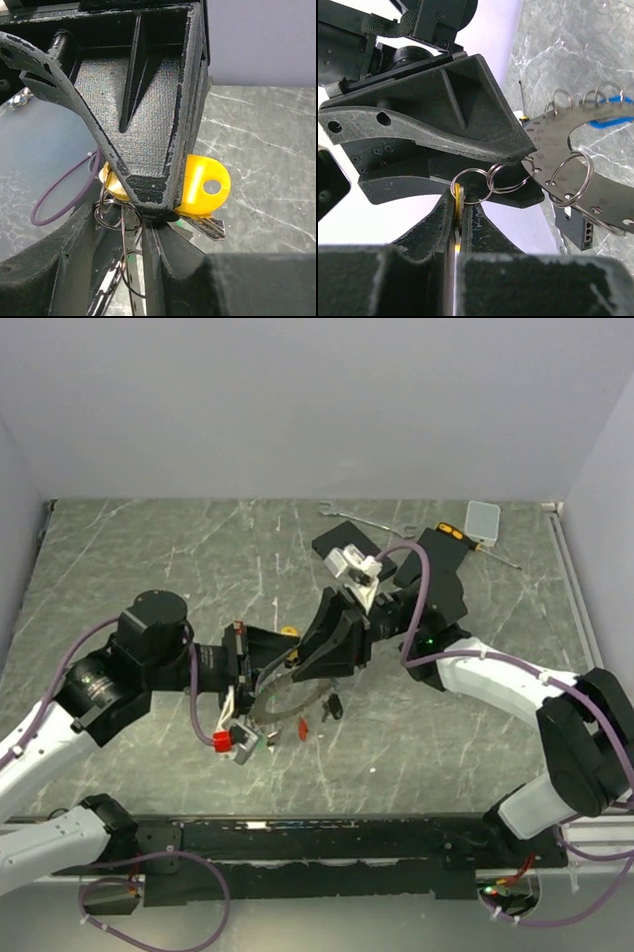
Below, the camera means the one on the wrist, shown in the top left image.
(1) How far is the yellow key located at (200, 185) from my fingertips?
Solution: 5.1 centimeters.
